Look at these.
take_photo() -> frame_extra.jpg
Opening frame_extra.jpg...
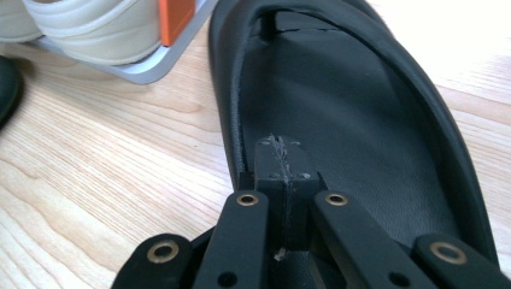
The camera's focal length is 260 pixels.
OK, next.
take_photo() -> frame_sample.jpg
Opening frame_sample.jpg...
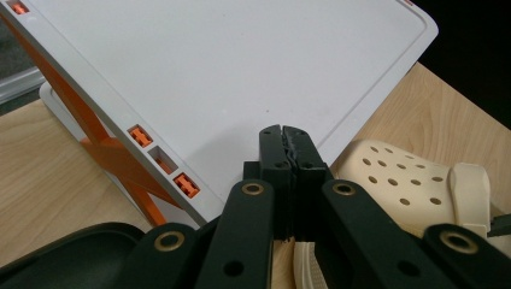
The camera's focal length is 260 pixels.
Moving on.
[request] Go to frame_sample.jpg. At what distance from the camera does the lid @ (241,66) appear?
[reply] 136 mm
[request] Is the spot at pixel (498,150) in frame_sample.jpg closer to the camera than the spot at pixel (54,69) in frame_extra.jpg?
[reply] no
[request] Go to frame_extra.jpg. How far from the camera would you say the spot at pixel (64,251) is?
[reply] 160 mm
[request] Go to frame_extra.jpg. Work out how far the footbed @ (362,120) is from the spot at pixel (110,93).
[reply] 186 mm
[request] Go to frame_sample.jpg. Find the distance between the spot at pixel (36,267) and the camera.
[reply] 187 mm
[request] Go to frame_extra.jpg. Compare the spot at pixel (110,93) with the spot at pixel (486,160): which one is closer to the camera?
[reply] the spot at pixel (486,160)
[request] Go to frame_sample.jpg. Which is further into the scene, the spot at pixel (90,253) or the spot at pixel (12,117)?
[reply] the spot at pixel (12,117)
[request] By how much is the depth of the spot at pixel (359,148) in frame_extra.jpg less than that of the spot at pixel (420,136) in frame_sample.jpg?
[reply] 255 mm
